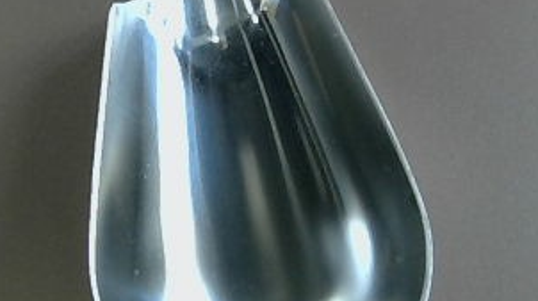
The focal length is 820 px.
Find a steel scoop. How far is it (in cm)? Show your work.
Pixel: (262, 232)
Edges: (91, 253), (430, 253)
Apparent size = 430 - 91 = 339 px
Physical size ≈ 10.3 cm
Distance = focal length * physical size / apparent size = 820 * 10.3 / 339 = 24.9 cm
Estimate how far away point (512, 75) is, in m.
0.29
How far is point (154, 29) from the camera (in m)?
0.28
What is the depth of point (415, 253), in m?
0.25
